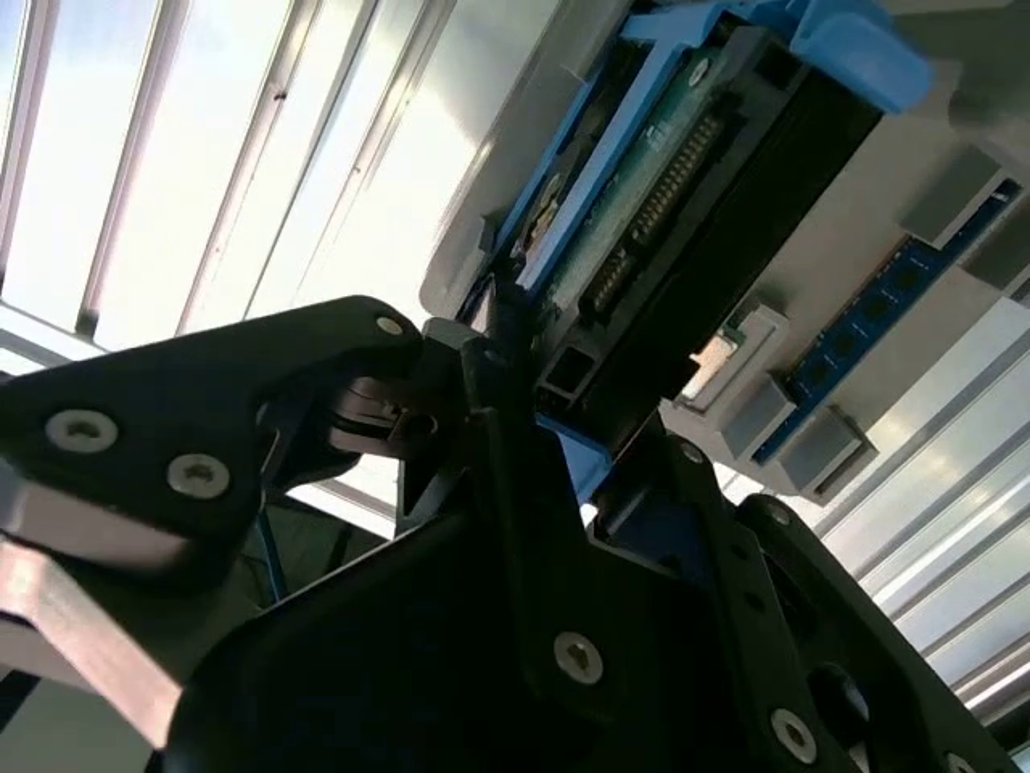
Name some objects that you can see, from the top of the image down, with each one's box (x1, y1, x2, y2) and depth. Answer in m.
- blue plastic bracket: [499, 0, 932, 298]; 0.090 m
- blue RAM module: [752, 179, 1022, 464]; 0.242 m
- blue plastic bracket: [536, 415, 613, 504]; 0.125 m

